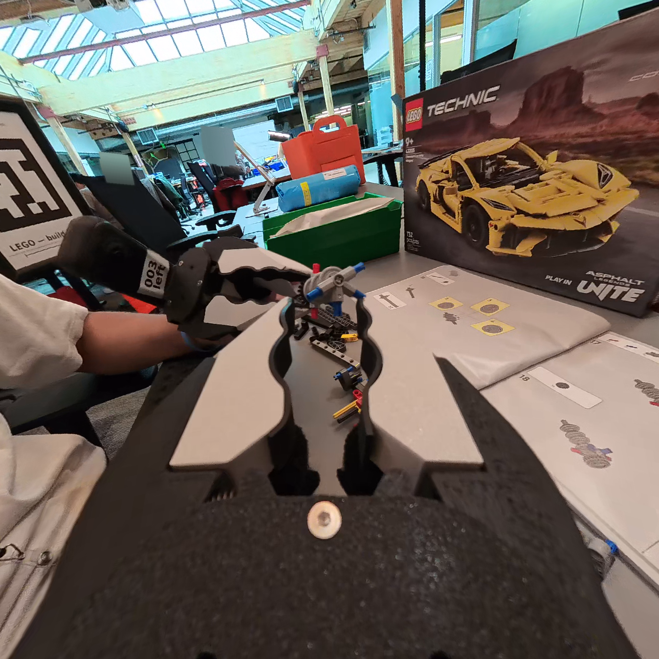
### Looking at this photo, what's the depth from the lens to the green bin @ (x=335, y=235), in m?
0.544

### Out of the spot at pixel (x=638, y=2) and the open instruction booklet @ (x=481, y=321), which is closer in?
open instruction booklet @ (x=481, y=321)

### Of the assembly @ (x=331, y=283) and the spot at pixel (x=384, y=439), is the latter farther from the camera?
No

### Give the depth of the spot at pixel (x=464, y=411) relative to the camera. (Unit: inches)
2.9

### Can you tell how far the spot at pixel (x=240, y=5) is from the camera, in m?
4.885

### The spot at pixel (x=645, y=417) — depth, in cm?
21.5

